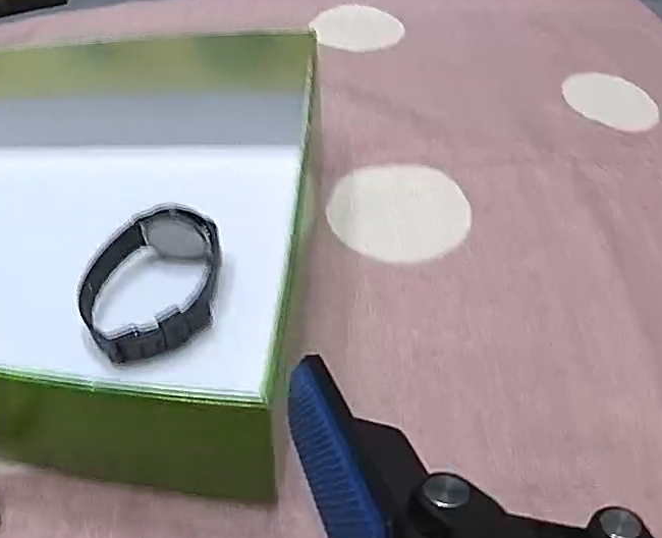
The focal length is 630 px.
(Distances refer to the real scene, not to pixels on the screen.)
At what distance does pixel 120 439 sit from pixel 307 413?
0.301 feet

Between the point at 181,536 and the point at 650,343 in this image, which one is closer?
the point at 181,536

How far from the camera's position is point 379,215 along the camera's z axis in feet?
1.015

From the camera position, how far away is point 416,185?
0.325m

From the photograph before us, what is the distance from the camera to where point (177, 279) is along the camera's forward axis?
278mm

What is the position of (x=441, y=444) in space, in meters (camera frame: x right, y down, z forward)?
(0.044, 0.065, 0.228)

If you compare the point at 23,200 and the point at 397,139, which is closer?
the point at 23,200

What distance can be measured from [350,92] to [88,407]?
277 mm

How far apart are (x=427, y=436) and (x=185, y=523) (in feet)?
0.304

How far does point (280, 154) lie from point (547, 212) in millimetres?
147

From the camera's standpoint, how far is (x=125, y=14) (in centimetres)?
46.3

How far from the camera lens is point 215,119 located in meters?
0.329

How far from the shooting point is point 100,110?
32.4 cm

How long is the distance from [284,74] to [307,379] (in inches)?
8.89

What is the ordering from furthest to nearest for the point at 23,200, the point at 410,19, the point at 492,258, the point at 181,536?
1. the point at 410,19
2. the point at 23,200
3. the point at 492,258
4. the point at 181,536

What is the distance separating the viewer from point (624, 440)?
22.5cm

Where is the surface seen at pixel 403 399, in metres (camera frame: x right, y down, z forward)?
(0.030, 0.050, 0.241)

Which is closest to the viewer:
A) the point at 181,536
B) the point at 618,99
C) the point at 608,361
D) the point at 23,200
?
the point at 181,536

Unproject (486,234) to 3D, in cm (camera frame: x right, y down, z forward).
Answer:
(7.7, -1.5, 30.0)

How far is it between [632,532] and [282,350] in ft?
0.384

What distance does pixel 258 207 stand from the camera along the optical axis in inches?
12.24

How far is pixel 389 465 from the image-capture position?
0.307ft

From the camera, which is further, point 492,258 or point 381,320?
point 492,258
